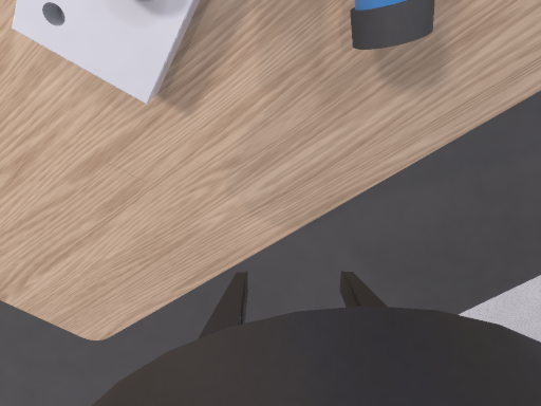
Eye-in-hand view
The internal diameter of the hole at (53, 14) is 8 mm.
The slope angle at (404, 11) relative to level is 6 deg.
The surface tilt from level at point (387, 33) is 27 deg.
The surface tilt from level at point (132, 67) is 0 deg.
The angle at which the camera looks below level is 54 deg.
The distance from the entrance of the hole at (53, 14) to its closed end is 12 mm.
